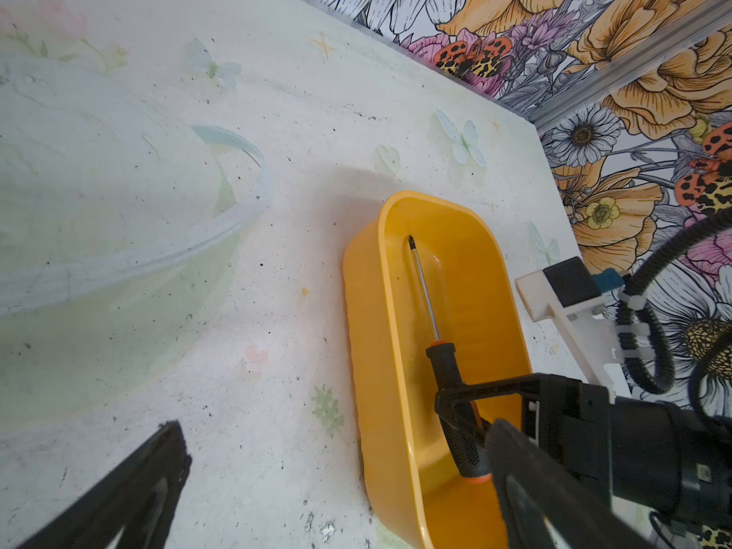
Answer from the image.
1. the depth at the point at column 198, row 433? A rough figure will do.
About 0.17 metres
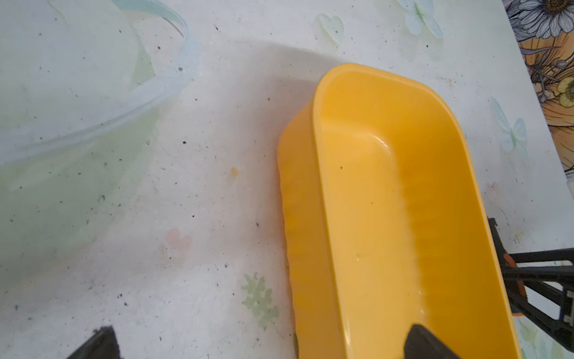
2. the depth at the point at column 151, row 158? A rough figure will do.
About 0.18 metres
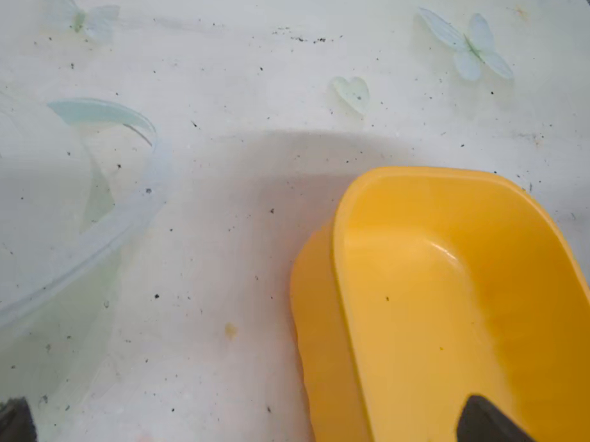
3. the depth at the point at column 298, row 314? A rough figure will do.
About 0.23 metres
